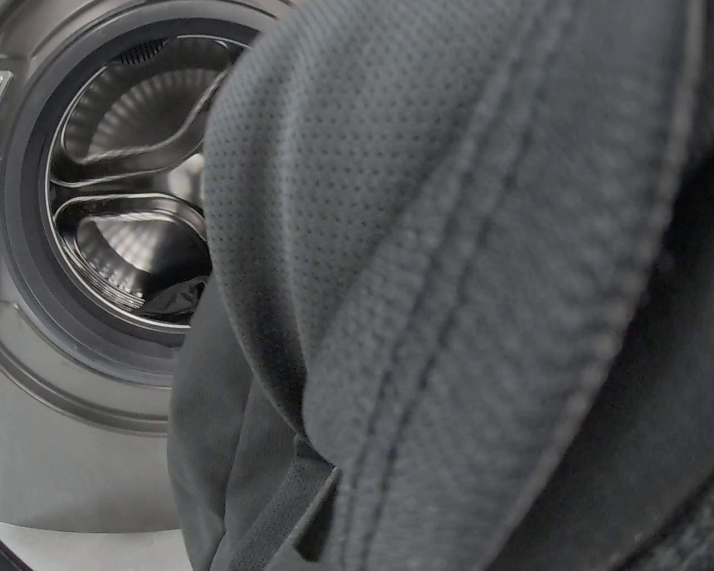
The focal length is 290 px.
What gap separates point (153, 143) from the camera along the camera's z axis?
1.225ft

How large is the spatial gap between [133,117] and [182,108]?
77 millimetres

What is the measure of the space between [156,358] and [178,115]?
0.372m

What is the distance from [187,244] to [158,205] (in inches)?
3.27

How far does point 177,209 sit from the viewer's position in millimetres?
434

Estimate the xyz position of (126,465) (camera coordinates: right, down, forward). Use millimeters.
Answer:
(-255, 191, 233)

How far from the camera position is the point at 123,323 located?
247 mm

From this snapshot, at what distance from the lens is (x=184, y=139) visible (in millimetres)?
391

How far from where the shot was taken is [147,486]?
0.254m

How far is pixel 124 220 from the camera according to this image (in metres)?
0.401

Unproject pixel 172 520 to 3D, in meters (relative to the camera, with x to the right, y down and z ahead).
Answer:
(-0.263, 0.323, 0.291)

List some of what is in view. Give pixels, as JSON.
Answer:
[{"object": "garment", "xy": [509, 263]}]

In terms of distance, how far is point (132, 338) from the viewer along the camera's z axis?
23.8cm

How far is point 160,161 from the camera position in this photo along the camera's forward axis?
38.9 centimetres
